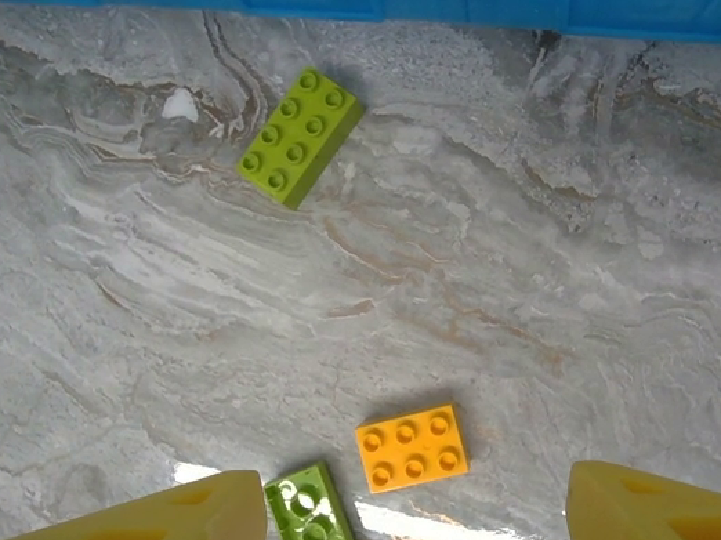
Operator: If the photo were flipped upside down, which of the orange six-stud brick @ (410, 449) or the lime eight-stud brick @ (297, 138) would end up nearer the bottom edge?
Robot: the lime eight-stud brick
Operator: With x increasing toward the image's left edge, which of the lime eight-stud brick @ (297, 138) or the orange six-stud brick @ (410, 449) has the larger x?
Robot: the lime eight-stud brick
Operator: To help someone find the orange six-stud brick @ (410, 449), should I tell them to look left of the lime eight-stud brick @ (297, 138) in the image?
Robot: no
